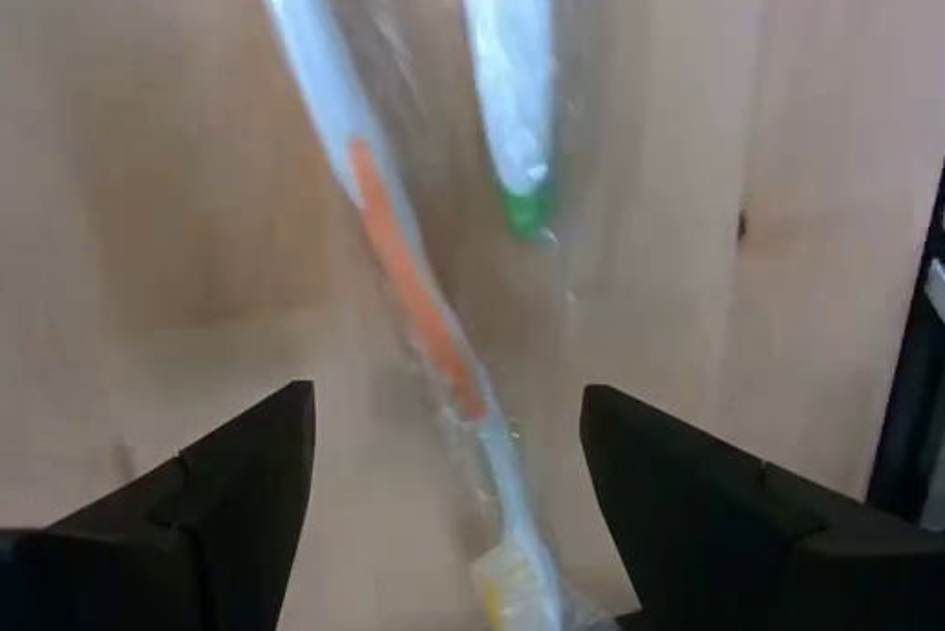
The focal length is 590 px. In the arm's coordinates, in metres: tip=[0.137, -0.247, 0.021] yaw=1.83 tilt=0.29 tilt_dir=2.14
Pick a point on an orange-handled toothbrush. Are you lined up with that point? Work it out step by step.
Orange-handled toothbrush: at (415, 326)
Where the gripper would land: (414, 377)
Offset right in the image ≈ 0.000 m
Offset up in the image ≈ 0.011 m
Image right, in the arm's axes = (cos(yaw), sin(yaw)) = (cos(1.83), sin(1.83)) = (-0.256, 0.967)
Image up, in the arm's axes = (-sin(yaw), cos(yaw)) = (-0.967, -0.256)
Move = offset right × image right + offset up × image up = 0.000 × (-0.256, 0.967) + 0.011 × (-0.967, -0.256) = (-0.011, -0.003) m
Goal = tip + move = (0.137, -0.247) + (-0.011, -0.003) = (0.126, -0.250) m
Length of the move = √((-0.011)² + (-0.003)²) = 0.011 m
Lined up (within 0.02 m)? 0.011 < 0.02, so yes
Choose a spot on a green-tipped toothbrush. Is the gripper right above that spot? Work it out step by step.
Green-tipped toothbrush: at (514, 106)
Where the gripper would land: (414, 377)
Offset right in the image ≈ 0.016 m
Offset up in the image ≈ 0.055 m
Image right, in the arm's axes = (cos(yaw), sin(yaw)) = (cos(1.83), sin(1.83)) = (-0.256, 0.967)
Image up, in the arm's axes = (-sin(yaw), cos(yaw)) = (-0.967, -0.256)
Move = offset right × image right + offset up × image up = 0.016 × (-0.256, 0.967) + 0.055 × (-0.967, -0.256) = (-0.057, 0.001) m
Goal = tip + move = (0.137, -0.247) + (-0.057, 0.001) = (0.080, -0.246) m
Length of the move = √((-0.057)² + 0.001²) = 0.057 m
Lined up (within 0.02 m)? 0.057 ≥ 0.02, so no
